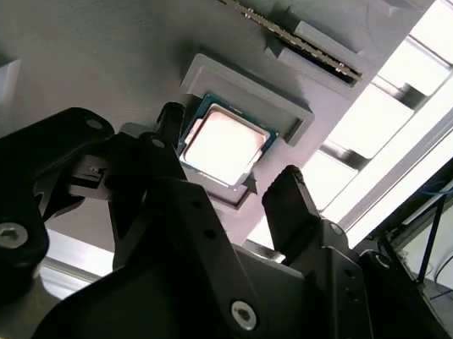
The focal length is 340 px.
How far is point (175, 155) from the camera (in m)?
0.112
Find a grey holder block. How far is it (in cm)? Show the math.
Pixel: (284, 115)
Endpoints: (188, 69), (307, 128)
Size in the image = sqrt((307 - 188)^2 + (128 - 69)^2) = 133 px
True size: about 5.8 cm
Distance = focal length * true size / size in the image = 340 * 5.8 / 133 = 14.8 cm
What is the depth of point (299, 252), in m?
0.116
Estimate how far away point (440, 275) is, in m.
1.252
